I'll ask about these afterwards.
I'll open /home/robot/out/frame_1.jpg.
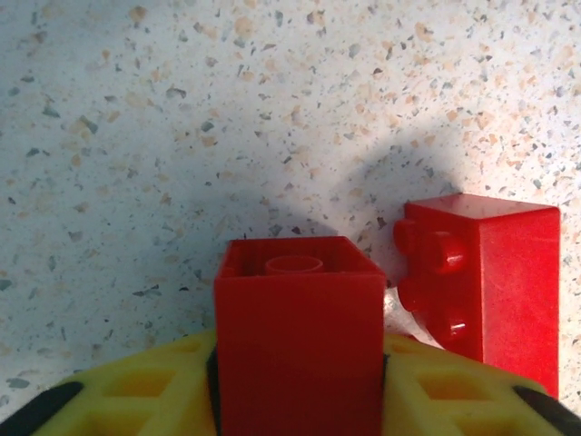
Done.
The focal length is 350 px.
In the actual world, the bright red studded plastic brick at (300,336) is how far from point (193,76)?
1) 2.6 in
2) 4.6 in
1
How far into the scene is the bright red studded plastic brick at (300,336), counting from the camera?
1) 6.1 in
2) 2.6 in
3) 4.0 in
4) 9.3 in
2
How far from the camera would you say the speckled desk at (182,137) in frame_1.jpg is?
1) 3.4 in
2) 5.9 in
1
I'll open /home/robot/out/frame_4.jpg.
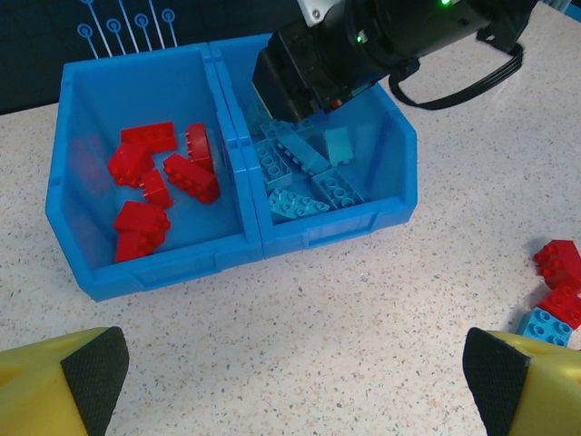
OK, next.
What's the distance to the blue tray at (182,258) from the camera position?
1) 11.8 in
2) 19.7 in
1
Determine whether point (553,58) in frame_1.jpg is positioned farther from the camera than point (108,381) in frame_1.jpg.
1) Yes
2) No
1
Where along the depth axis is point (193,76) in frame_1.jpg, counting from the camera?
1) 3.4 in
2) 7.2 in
1
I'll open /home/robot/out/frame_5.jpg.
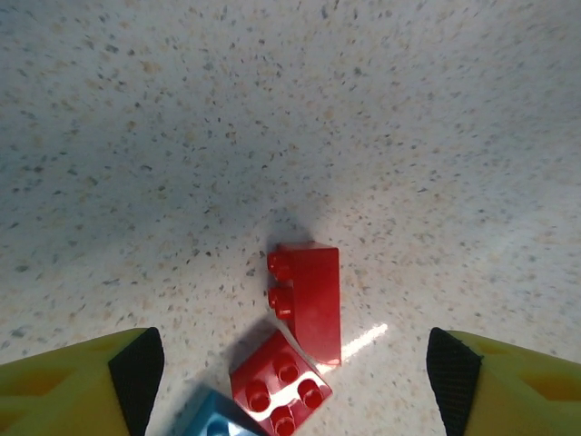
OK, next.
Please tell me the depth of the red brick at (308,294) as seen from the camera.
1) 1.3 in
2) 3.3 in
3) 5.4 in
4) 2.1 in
3
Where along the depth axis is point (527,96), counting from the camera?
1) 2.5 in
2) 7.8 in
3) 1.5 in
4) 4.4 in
2
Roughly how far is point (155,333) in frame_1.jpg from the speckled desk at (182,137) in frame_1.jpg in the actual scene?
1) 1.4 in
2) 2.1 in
2
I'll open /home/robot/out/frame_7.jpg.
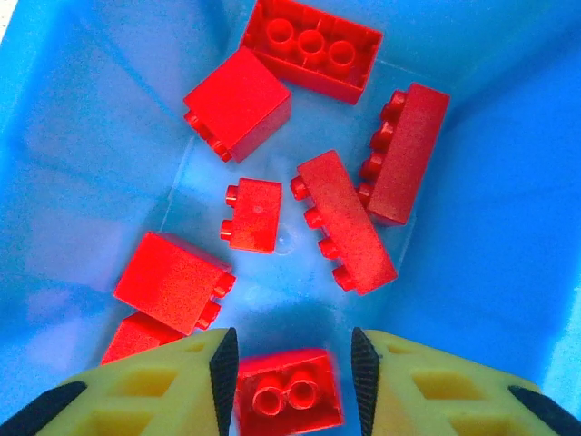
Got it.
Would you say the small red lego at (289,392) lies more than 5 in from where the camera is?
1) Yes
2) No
1
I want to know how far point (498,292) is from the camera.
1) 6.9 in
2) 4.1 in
2
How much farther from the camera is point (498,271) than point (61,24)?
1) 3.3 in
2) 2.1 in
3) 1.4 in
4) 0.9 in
4
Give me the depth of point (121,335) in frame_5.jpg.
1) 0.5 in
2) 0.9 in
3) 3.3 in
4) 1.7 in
3
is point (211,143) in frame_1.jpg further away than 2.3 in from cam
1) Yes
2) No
1
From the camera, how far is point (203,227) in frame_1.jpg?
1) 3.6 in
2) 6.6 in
1
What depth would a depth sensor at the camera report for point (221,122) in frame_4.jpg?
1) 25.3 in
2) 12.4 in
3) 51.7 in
2
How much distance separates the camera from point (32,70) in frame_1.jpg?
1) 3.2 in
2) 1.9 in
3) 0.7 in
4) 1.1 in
1
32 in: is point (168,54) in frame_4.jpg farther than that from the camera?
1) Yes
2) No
2
